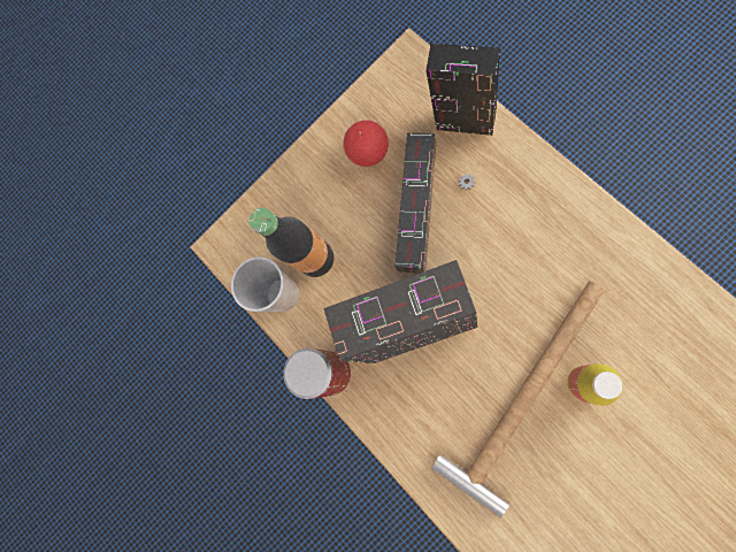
Prompt: whether the cup at pixel column 263, row 286 is farther from the viewer than the box at pixel column 464, row 87
Reply YES or NO.
Response: YES.

Prompt: please estimate depth for the spot at column 378, row 304
Response: 25.5 inches.

Prompt: Looking at this photo, what's the depth of the spot at column 201, row 13?
Response: 79.1 inches.

Prompt: Can you tell how far the spot at column 591, row 290 is from the camera?
Response: 30.8 inches.

Prompt: How far is the spot at column 458, row 100 from where the picture was taken?
Response: 30.8 inches.

